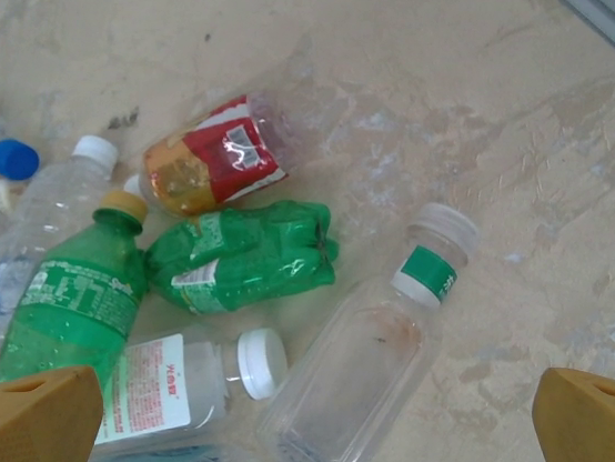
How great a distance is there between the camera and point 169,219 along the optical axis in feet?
1.104

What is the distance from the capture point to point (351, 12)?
1.121 ft

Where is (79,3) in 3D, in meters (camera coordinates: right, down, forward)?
(-0.222, -0.221, 0.425)

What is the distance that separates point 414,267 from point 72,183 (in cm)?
24.6

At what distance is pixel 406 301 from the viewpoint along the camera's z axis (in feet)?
0.764

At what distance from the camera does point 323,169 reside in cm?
31.5

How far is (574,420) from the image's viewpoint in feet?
0.261

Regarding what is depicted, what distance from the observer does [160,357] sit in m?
0.261

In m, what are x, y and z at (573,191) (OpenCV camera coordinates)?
(0.165, -0.024, 0.267)

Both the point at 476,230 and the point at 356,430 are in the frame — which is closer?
the point at 356,430

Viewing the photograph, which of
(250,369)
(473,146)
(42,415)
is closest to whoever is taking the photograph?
(42,415)

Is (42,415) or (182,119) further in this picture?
(182,119)

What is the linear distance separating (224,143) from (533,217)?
0.197 metres

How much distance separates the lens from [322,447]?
0.689ft

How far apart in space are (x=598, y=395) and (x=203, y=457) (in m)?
0.239

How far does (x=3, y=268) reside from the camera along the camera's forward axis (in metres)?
0.309

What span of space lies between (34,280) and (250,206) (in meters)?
0.140

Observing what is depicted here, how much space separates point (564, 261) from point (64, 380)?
0.267 metres

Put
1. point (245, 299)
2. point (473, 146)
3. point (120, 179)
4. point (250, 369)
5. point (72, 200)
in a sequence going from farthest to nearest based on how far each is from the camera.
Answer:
1. point (120, 179)
2. point (72, 200)
3. point (473, 146)
4. point (245, 299)
5. point (250, 369)

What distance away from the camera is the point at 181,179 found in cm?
28.3

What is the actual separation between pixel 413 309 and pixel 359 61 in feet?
0.644

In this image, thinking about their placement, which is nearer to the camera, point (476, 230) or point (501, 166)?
point (476, 230)

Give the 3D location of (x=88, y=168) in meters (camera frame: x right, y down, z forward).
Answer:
(-0.164, -0.047, 0.328)
